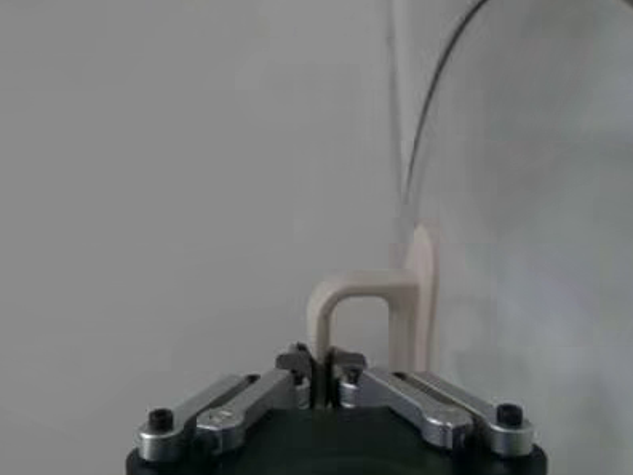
Is the distance from the camera to the point at 520,171 greater than the distance to the point at 334,160?
a) Yes b) No
=> b) No
What's the depth of the point at 163,403 in this frame?
a) 70 centimeters b) 34 centimeters
=> a) 70 centimeters
Has the point at 82,352 got more than 100 centimeters of space between it and the camera?
a) Yes b) No
=> b) No
What depth does the camera see the point at 254,8 at?
a) 114 centimeters b) 56 centimeters c) 230 centimeters d) 465 centimeters
=> b) 56 centimeters
which one closer to camera, the point at 521,175 or the point at 494,237?
a) the point at 521,175 b) the point at 494,237
=> a) the point at 521,175
Based on this photo, what's the distance between the point at 521,175 and the point at 334,160?
a) 31 centimeters b) 18 centimeters
=> a) 31 centimeters
